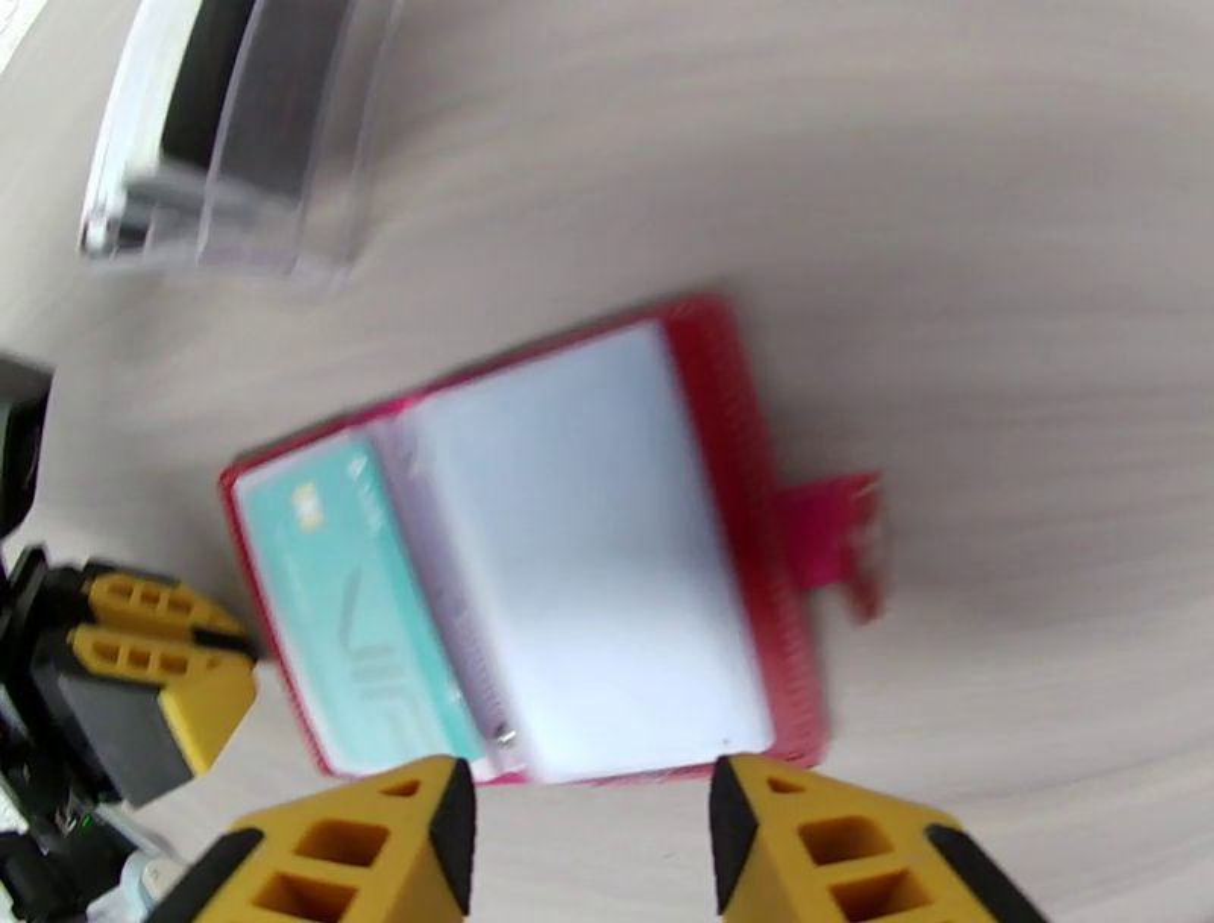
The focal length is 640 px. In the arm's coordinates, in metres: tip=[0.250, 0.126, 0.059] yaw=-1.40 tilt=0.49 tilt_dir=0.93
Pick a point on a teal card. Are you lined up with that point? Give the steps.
Teal card: pixel (349, 639)
Where the gripper would land: (682, 679)
Error right in the image ≈ -0.088 m
Error up in the image ≈ -0.003 m
Image right, in the arm's axes = (cos(yaw), sin(yaw)) = (cos(-1.40), sin(-1.40)) = (0.170, -0.985)
Image up, in the arm's axes = (-sin(yaw), cos(yaw)) = (0.985, 0.170)
Move = error right * image right + error up * image up = -0.088 * (0.170, -0.985) + (-0.003) * (0.985, 0.170) = (-0.018, 0.086) m
Goal = tip + move = (0.250, 0.126) + (-0.018, 0.086) = (0.232, 0.212) m
Length of the move = sqrt((-0.018)^2 + 0.086^2) = 0.088 m
Lined up (within 0.02 m)? 0.088 >= 0.02, so no
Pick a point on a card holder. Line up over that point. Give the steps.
Card holder: pixel (592, 563)
Where the gripper would land: (682, 679)
Error right in the image ≈ -0.019 m
Error up in the image ≈ 0.025 m
Image right, in the arm's axes = (cos(yaw), sin(yaw)) = (cos(-1.40), sin(-1.40)) = (0.170, -0.985)
Image up, in the arm's axes = (-sin(yaw), cos(yaw)) = (0.985, 0.170)
Move = error right * image right + error up * image up = -0.019 * (0.170, -0.985) + 0.025 * (0.985, 0.170) = (0.021, 0.023) m
Goal = tip + move = (0.250, 0.126) + (0.021, 0.023) = (0.271, 0.149) m
Length of the move = sqrt(0.021^2 + 0.023^2) = 0.031 m
Lined up to begin with (within 0.02 m)? 0.031 >= 0.02, so no
